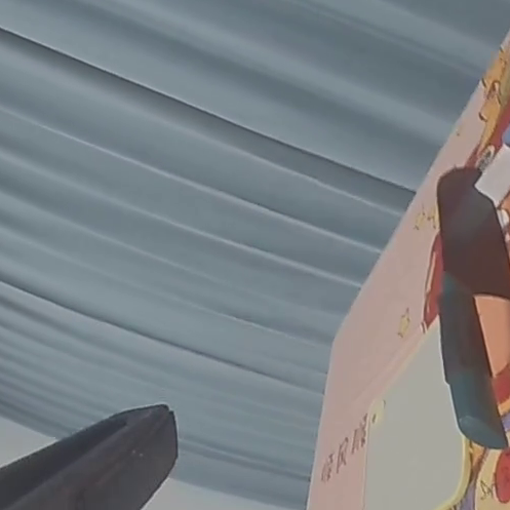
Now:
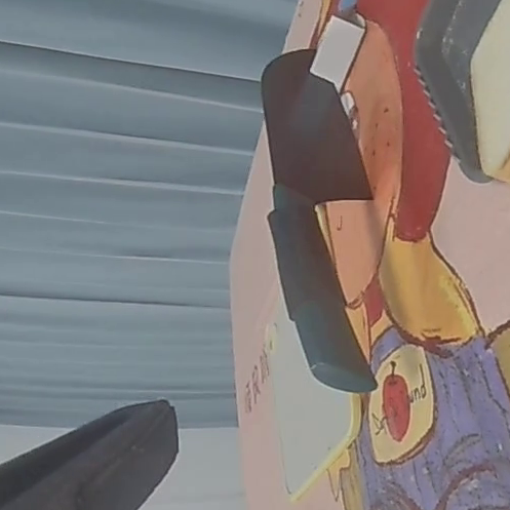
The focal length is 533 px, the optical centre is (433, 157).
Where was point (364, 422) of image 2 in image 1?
[470, 488]
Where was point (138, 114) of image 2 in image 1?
[272, 188]
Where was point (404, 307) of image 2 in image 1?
out of view
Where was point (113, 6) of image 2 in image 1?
[274, 88]
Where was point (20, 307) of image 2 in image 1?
[107, 334]
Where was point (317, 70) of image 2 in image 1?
[481, 187]
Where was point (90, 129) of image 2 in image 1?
[225, 191]
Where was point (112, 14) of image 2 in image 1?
[272, 95]
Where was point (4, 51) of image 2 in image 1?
[167, 105]
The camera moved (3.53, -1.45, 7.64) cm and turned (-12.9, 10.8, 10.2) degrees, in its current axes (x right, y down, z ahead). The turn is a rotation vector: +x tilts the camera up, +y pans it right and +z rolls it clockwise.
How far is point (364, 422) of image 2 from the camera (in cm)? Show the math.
Match in image 1: (470, 488)
Lens distortion: too large to triangulate
Depth ≈ 31.4 cm
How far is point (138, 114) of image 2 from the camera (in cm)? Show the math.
Match in image 1: (272, 188)
Lens distortion: too large to triangulate
Depth ≈ 120.1 cm
